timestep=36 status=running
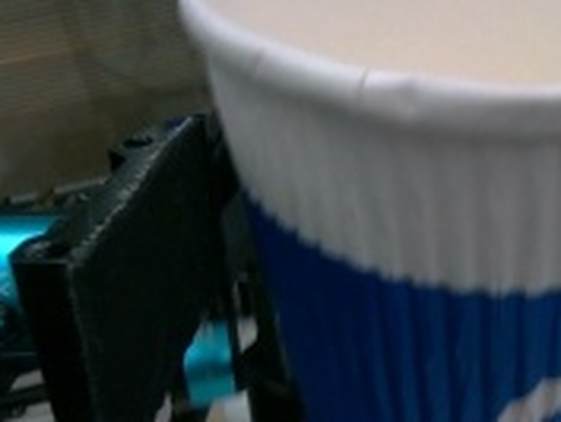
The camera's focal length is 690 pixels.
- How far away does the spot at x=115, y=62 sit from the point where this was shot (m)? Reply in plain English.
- I'd estimate 2.3m.
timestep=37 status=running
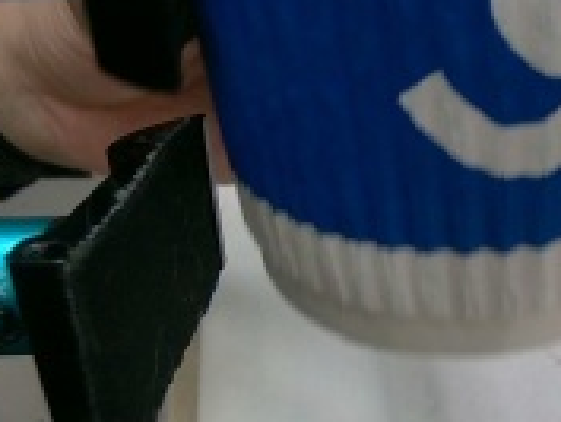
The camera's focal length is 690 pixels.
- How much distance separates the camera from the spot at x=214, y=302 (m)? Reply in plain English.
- About 0.3m.
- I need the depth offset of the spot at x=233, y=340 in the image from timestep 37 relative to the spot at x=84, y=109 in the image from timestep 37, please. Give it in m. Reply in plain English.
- By about 0.1m.
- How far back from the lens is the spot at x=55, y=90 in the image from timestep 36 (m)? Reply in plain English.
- 2.3m or so.
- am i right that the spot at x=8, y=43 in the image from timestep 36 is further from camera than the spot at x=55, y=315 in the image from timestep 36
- Yes
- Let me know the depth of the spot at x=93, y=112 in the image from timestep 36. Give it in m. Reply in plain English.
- That's 2.3m.
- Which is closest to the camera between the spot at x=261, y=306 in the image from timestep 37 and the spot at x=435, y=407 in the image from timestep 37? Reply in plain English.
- Going with the spot at x=435, y=407 in the image from timestep 37.
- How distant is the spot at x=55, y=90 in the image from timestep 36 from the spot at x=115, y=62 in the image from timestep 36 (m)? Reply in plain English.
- Somewhere around 0.2m.
